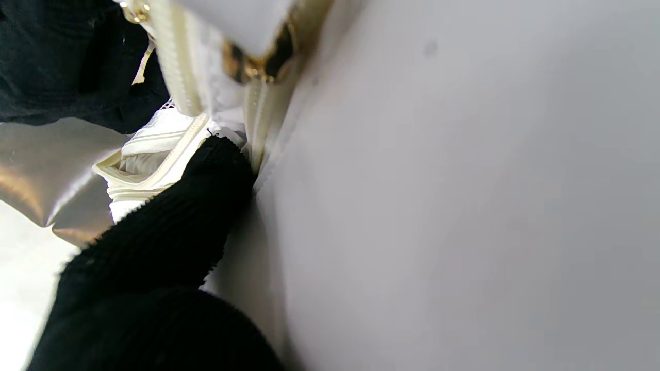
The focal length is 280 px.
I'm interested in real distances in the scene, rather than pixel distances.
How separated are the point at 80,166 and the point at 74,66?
0.499 metres

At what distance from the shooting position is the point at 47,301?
37.0 cm

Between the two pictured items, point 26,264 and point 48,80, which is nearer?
point 48,80

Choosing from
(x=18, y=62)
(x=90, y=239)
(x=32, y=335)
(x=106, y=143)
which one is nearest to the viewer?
(x=18, y=62)

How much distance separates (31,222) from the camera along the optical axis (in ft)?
1.367

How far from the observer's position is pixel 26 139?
1.588 ft

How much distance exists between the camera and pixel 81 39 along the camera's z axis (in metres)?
0.090

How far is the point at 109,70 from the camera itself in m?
0.122

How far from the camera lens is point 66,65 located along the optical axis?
9.3 centimetres

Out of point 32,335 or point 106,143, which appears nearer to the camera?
point 32,335

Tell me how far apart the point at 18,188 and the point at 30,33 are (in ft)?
1.737

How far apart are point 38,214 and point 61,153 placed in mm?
118

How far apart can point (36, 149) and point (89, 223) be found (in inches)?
7.52

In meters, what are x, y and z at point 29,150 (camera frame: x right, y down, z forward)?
(-0.503, -0.075, 0.474)

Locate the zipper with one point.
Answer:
(177, 78)

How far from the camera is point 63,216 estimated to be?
1.400 feet

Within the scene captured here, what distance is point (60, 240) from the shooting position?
0.408 meters

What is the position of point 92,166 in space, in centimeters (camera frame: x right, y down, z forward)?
(-39.4, -4.8, 47.6)
